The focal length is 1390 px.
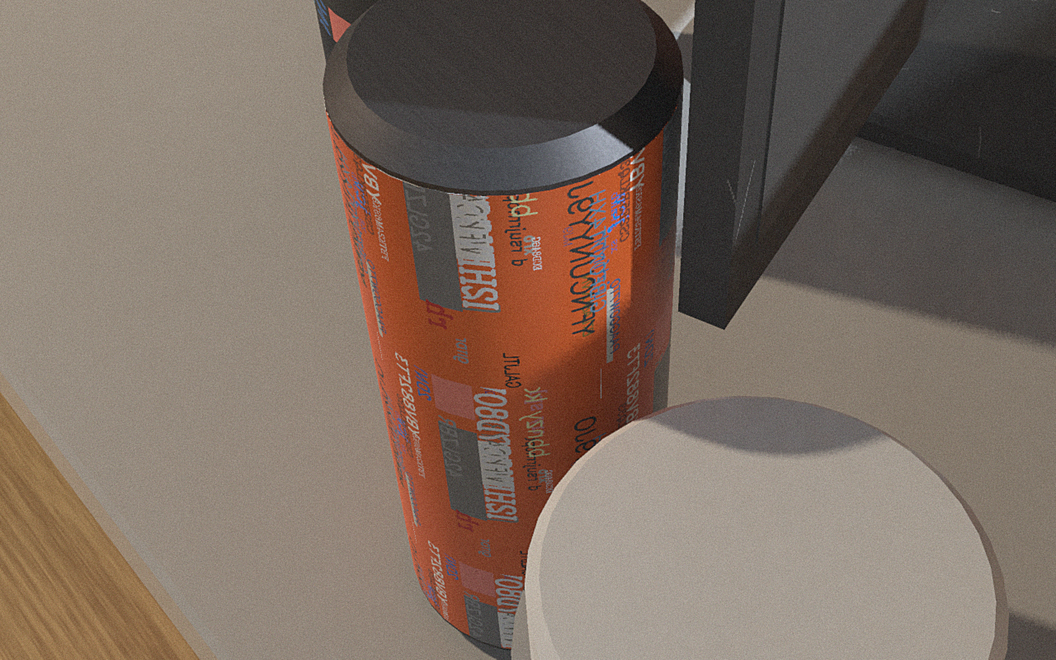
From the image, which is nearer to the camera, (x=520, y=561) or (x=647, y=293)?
(x=647, y=293)

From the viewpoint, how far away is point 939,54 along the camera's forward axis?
39.4 cm

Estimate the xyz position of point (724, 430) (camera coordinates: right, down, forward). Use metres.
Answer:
(0.028, 0.014, 0.199)

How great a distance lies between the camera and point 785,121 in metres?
0.199

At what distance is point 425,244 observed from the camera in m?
0.198

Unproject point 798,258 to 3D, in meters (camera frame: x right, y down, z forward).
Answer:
(0.069, -0.018, 0.357)

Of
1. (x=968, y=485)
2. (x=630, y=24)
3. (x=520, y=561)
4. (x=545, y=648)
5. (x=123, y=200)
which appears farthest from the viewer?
(x=123, y=200)

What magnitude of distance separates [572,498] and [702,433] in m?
0.022

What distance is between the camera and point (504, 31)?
0.668ft

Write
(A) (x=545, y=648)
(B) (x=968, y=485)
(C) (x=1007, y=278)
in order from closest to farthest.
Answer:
(A) (x=545, y=648) < (B) (x=968, y=485) < (C) (x=1007, y=278)

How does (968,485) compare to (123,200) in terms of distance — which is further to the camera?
(123,200)

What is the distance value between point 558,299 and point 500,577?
0.077m

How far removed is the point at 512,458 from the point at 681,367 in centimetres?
11.1

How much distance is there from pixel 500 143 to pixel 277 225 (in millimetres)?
197

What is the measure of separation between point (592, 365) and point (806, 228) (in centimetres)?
16.2

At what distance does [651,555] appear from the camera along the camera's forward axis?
18.6cm

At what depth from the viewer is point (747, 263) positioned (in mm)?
211

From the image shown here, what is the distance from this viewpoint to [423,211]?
0.193 metres

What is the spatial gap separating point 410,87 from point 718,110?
0.044 m

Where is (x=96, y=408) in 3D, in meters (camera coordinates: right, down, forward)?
(-0.104, 0.019, 0.333)

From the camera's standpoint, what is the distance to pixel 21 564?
53.79 inches

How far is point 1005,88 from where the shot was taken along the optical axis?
15.07 inches
